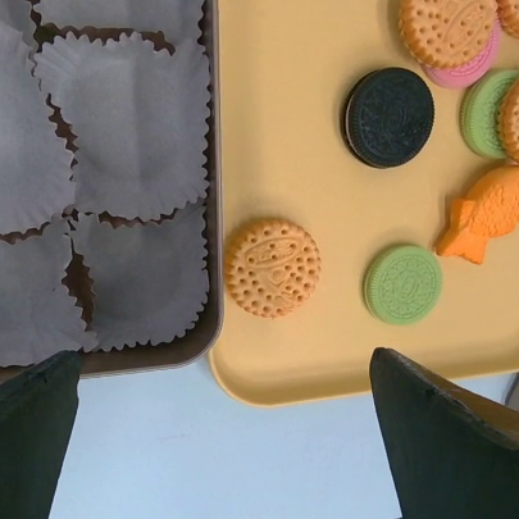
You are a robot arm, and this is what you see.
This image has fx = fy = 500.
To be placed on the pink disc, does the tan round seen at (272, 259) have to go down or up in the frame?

up

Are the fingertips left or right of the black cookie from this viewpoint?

left

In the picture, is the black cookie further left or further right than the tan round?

right

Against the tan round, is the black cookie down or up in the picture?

up

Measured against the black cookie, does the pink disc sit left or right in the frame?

right

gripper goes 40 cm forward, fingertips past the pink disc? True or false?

True.

